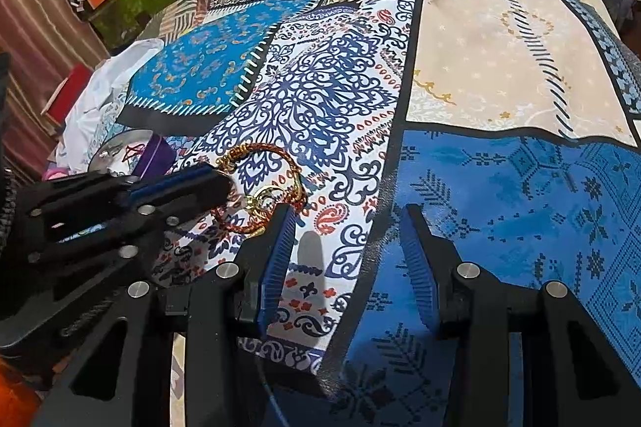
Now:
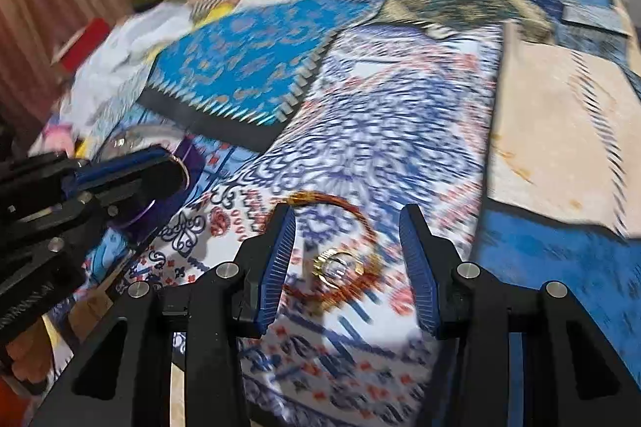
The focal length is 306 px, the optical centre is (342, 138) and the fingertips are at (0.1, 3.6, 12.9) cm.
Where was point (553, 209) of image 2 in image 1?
[478, 121]
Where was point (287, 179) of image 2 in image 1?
[228, 141]
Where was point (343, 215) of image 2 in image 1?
[271, 157]
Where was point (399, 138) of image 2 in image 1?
[317, 87]
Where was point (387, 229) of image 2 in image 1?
[308, 162]
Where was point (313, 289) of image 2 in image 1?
[249, 223]
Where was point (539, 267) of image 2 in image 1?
[463, 174]
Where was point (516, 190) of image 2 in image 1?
[435, 111]
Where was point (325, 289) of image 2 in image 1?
[259, 222]
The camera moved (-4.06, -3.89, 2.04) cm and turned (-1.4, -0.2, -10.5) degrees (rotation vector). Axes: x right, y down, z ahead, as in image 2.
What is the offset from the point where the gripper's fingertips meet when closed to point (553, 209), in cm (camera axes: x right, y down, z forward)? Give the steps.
Same point in image 1: (478, 121)
Lens distortion: too large to triangulate
Estimated depth ≈ 13.7 cm
Right of the camera ≈ 11.8 cm
Down from the camera ≈ 4.0 cm
Offset = (right, down, depth) − fingertips = (11.8, 4.0, 13.7) − (0.1, 3.6, 12.9) = (11.7, 0.4, 0.8) cm
Between the fingers? no
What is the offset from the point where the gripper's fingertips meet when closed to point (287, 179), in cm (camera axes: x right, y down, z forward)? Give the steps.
Same point in image 1: (228, 141)
Lens distortion: small
Corrected for the turn = (228, 141) rotated by (1.4, 0.2, 10.5) degrees = (231, 113)
Parallax in y = 113 − 179 = -66 px
Pixels from centre = 113 − 138 = -25 px
Depth = (focal length × move down − pixels from centre × move ahead) ÷ parallax = (306 × (-3.89) − (-25) × 2.04) ÷ (-66) = (-1190.34 − (-51)) ÷ (-66) = -1139.34 ÷ (-66) = 17.3 cm
Right of the camera = (x − centre x) × depth ÷ focal length = (287 − 342) × 17.3 ÷ 306 = -3.1 cm
Down from the camera = (y − centre y) × depth ÷ focal length = (179 − 138) × 17.3 ÷ 306 = 2.3 cm
Offset = (right, down, depth) − fingertips = (-3.1, 2.3, 17.3) − (0.1, 3.6, 12.9) = (-3.2, -1.3, 4.4) cm
Between the fingers? no
